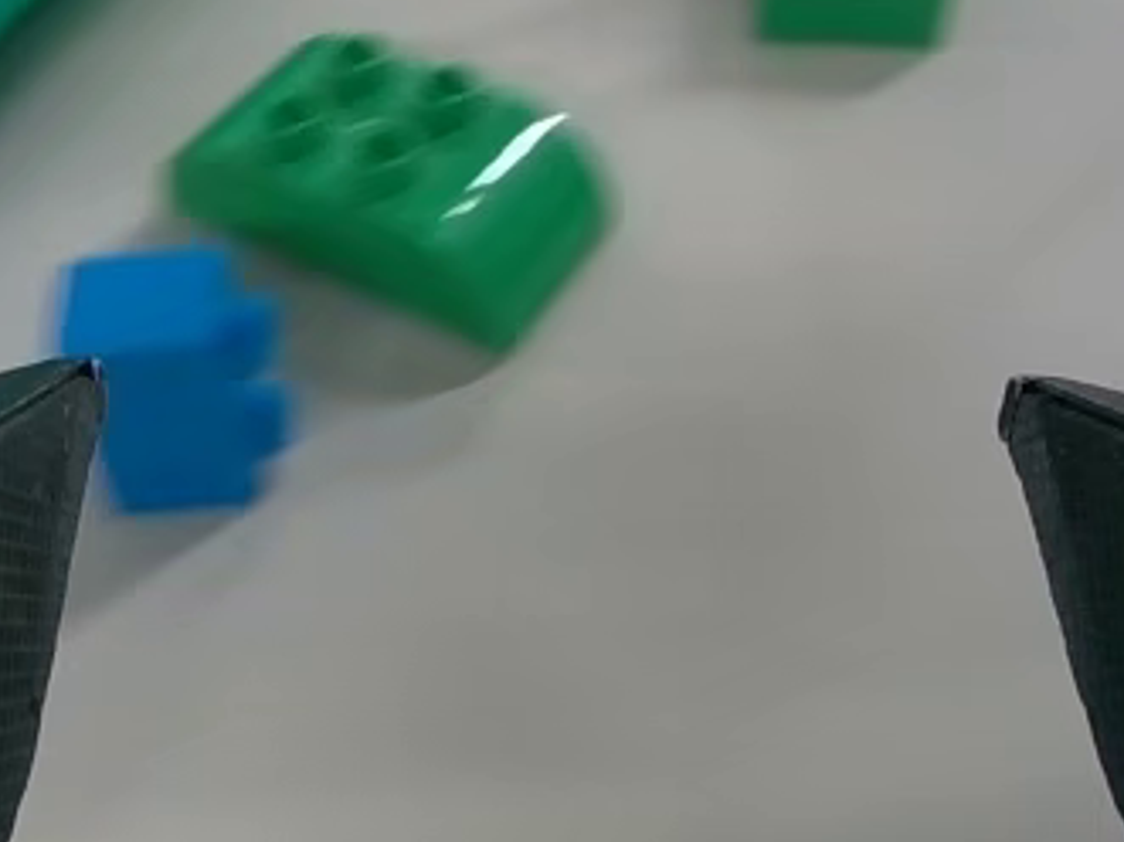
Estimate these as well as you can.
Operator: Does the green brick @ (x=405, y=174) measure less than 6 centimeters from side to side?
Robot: Yes
